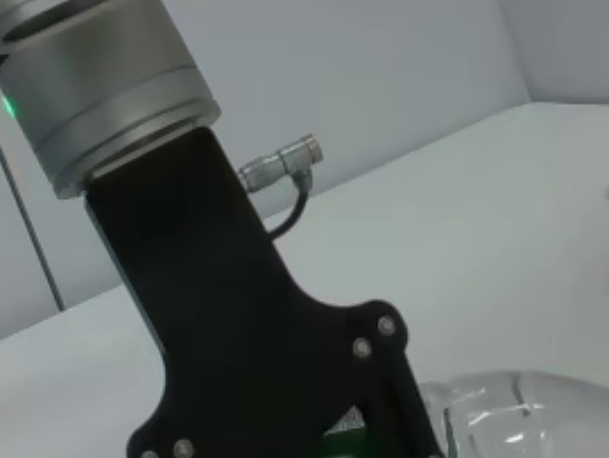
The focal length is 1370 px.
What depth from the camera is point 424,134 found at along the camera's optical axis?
3.502ft

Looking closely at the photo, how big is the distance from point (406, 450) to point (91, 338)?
0.51 m

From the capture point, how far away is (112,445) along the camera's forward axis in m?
0.70

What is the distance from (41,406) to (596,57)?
46.4 cm

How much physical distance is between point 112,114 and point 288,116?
0.64 m

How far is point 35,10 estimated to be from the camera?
356 millimetres

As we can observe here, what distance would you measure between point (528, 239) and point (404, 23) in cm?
31.3

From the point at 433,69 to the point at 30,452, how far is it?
47.5 cm

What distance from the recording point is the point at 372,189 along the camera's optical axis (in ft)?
3.30

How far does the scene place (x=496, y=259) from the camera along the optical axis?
0.77m

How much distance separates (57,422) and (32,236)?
243 mm

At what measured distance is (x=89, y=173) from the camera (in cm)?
39.7

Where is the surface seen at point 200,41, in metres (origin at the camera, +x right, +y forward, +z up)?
(-0.076, 0.993, 0.137)

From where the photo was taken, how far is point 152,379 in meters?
0.77

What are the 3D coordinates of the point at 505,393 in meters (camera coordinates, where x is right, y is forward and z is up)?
(0.068, 0.475, -0.055)

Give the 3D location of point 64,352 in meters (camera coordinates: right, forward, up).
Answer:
(-0.153, 0.880, -0.078)

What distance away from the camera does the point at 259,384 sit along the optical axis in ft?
1.32

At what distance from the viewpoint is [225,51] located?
3.284ft
